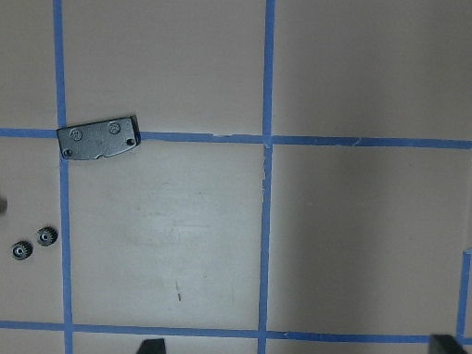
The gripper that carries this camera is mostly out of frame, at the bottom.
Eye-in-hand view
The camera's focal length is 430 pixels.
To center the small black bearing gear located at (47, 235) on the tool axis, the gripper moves 271 millimeters to the left and 35 millimeters down.
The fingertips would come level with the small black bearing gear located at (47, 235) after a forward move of 350 millimeters.
